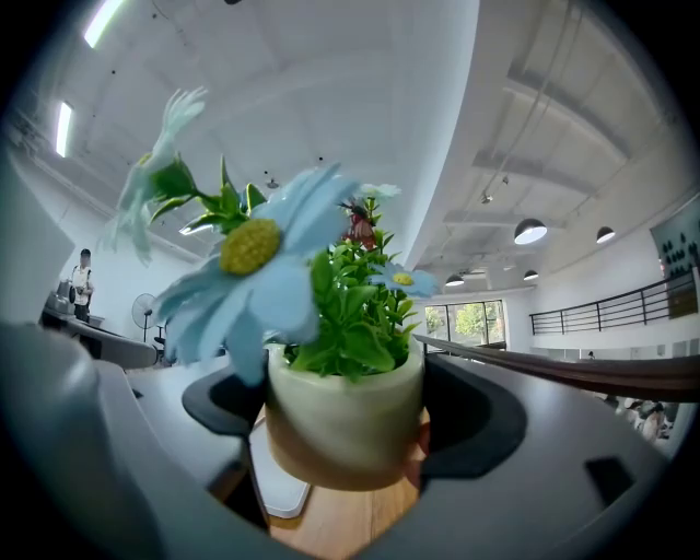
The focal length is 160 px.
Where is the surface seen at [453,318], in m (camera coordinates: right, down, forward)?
(4.128, 1.708, 5.737)

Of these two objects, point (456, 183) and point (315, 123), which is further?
point (315, 123)

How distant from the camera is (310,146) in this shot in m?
2.254

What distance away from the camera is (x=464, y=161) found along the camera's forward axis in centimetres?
86.5

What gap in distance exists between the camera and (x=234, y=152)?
2.153 metres

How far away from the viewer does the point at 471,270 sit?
14.715 feet

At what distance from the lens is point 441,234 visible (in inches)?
162.63

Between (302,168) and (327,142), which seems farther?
(302,168)

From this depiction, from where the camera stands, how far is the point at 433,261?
576.7 centimetres

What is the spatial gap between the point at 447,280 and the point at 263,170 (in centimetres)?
534.2

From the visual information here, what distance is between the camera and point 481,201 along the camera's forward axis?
218.9 centimetres

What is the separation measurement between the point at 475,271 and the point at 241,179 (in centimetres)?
660.4

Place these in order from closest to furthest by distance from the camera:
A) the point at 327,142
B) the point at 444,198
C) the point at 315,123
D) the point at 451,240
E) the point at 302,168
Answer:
the point at 444,198
the point at 315,123
the point at 327,142
the point at 302,168
the point at 451,240

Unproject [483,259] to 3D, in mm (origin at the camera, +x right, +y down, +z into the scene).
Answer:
(4975, -568, 5047)

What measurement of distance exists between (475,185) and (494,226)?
72.64 inches

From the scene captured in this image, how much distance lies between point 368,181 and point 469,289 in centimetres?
543.7

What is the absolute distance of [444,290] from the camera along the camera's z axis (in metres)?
5.596
